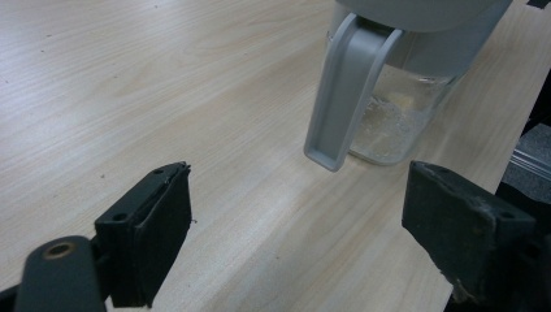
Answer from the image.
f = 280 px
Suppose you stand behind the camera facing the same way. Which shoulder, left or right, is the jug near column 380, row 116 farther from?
left
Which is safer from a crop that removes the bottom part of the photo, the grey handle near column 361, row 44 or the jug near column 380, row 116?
the grey handle
